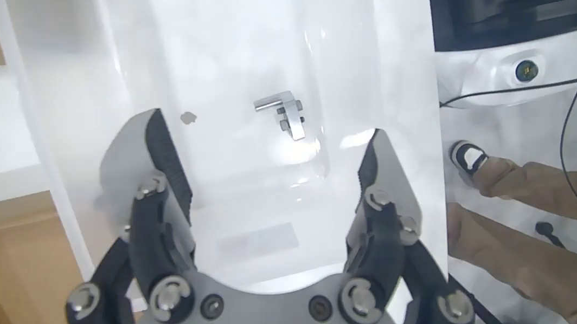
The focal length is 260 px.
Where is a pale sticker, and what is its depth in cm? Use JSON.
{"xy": [258, 238], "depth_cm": 26.0}
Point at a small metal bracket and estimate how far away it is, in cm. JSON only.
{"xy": [292, 112], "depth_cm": 23.1}
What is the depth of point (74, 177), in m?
0.148
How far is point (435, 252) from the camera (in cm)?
28.6
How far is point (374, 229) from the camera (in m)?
0.080
